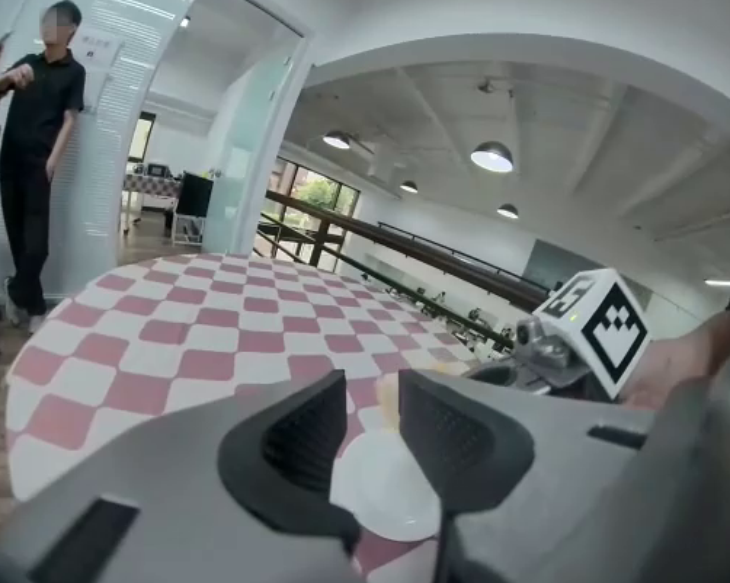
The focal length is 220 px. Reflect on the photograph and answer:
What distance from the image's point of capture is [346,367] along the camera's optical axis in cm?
41.4

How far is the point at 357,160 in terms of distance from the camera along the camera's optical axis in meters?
4.564

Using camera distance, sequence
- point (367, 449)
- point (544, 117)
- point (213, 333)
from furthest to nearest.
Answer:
point (544, 117) > point (213, 333) > point (367, 449)

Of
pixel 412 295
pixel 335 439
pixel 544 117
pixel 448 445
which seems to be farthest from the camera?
pixel 544 117

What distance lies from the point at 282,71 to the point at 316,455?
88.39 inches

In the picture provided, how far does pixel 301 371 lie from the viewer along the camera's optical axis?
0.364 m

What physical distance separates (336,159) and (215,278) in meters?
4.938

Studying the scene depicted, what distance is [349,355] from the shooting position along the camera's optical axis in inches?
17.76

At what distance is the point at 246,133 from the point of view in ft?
4.896

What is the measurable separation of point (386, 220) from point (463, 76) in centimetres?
372.5

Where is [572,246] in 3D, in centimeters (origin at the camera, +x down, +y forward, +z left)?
(-72.9, 310.9, -393.0)

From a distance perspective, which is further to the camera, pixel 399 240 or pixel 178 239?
pixel 178 239

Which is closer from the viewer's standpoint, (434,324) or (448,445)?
(448,445)

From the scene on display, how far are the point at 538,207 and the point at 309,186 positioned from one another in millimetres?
4982

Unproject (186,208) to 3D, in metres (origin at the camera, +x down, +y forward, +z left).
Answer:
(-0.898, 1.996, 2.084)

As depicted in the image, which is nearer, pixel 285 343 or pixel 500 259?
pixel 285 343

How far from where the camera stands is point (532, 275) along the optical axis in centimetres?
361.5

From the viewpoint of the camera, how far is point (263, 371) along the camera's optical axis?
1.093 feet

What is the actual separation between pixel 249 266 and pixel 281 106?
4.867ft

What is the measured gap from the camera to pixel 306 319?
52.2 centimetres

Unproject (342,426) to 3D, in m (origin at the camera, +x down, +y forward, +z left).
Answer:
(0.072, 0.109, 0.012)

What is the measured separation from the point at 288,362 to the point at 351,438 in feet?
0.550

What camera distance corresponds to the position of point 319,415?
87 mm
